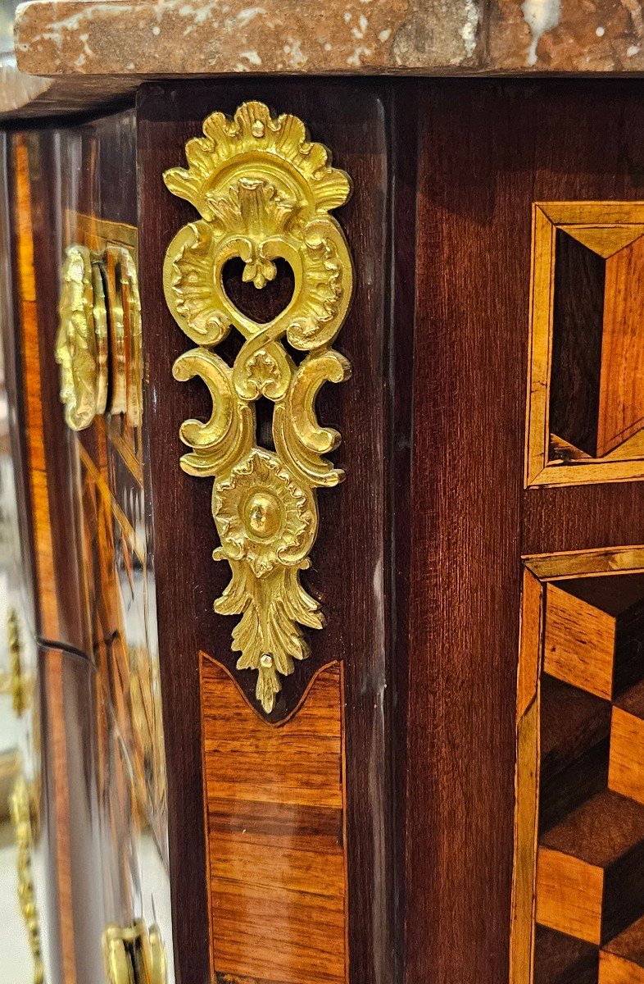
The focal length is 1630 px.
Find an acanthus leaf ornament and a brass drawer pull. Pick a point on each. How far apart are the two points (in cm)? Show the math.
Acanthus leaf ornament: at (256, 481), depth ≈ 64.2 cm
Brass drawer pull: at (98, 334), depth ≈ 70.5 cm
Offset in the image plane ≈ 9.5 cm
Depth offset = 70.5 - 64.2 = 6.3 cm
Distance = √(offset in the image plane² + depth offset²) = √(9.5² + 6.3²) = 11.4 cm
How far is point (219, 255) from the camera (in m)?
0.622
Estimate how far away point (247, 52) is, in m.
0.582
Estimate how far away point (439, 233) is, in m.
0.620
